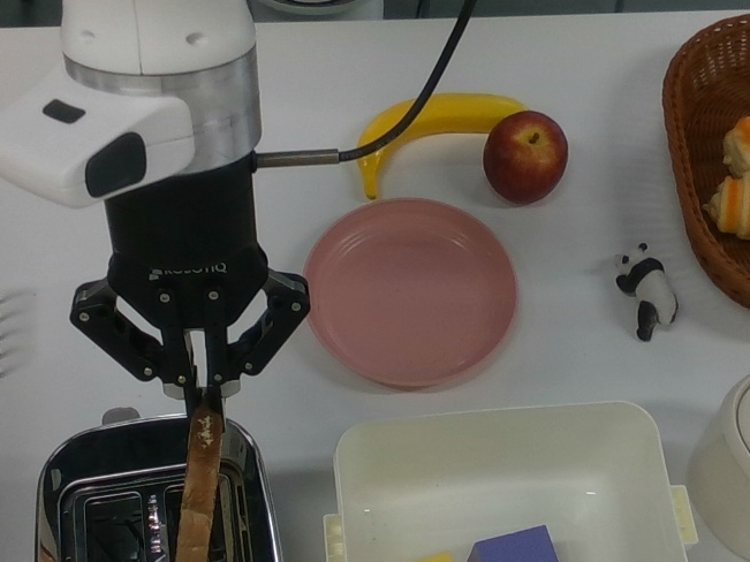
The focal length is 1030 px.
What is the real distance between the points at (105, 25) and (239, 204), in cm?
10.6
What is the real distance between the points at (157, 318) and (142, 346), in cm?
4.4
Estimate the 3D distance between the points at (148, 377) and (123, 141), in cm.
17.0
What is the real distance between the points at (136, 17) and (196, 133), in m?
0.055
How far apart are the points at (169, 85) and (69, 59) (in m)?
0.050
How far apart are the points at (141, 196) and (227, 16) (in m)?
0.093
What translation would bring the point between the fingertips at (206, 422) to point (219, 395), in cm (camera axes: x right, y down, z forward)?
1.1, -1.6, -2.2
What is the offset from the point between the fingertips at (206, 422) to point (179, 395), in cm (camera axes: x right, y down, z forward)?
-1.2, -1.6, -2.3
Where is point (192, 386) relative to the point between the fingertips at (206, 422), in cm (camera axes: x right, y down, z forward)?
-0.3, -2.1, -2.9
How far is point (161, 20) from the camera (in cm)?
43.0
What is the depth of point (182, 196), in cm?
48.4
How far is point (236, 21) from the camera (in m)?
0.452
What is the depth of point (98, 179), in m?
0.437
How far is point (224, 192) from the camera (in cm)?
49.4
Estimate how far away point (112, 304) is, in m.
0.552
